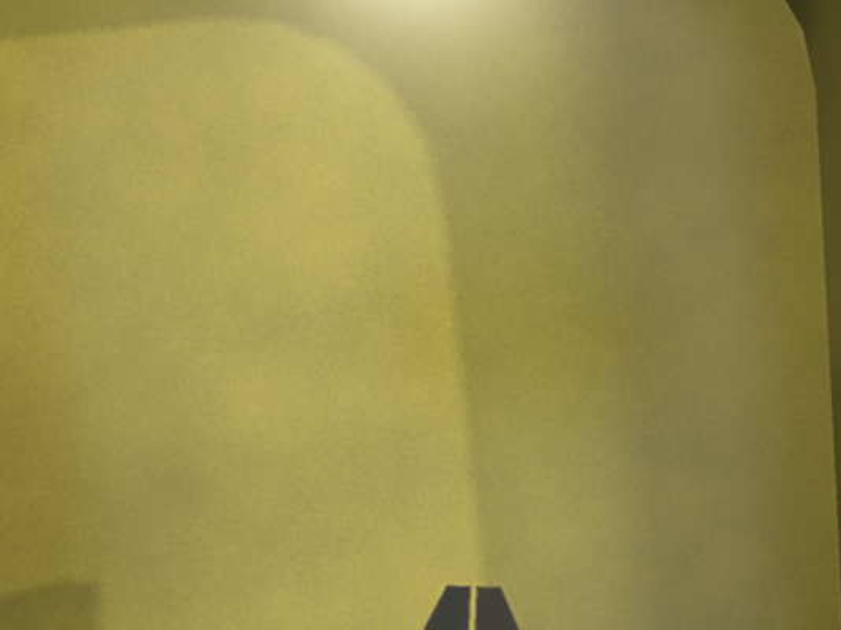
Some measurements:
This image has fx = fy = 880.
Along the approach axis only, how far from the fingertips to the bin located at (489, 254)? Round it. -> The bin located at (489, 254) is 6 cm ahead.
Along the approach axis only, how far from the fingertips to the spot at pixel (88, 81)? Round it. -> The spot at pixel (88, 81) is 6 cm ahead.
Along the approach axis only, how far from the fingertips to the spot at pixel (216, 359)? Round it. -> The spot at pixel (216, 359) is 6 cm ahead.
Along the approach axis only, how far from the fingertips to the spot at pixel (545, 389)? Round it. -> The spot at pixel (545, 389) is 6 cm ahead.
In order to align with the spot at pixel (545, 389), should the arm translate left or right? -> The answer is right.
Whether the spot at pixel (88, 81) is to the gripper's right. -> No
